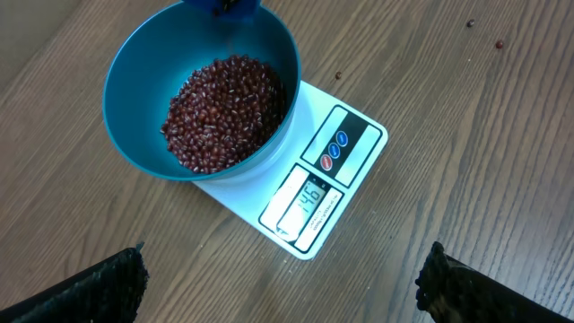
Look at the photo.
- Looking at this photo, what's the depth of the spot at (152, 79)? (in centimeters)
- That's 28.4 cm.
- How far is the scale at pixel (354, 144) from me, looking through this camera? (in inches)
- Depth: 11.2 in.
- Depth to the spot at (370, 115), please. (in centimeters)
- The depth is 30.9 cm.
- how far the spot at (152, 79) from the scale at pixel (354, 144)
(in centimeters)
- Around 20.7 cm.
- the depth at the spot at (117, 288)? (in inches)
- The depth is 3.2 in.
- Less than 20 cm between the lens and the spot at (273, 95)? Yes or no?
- no
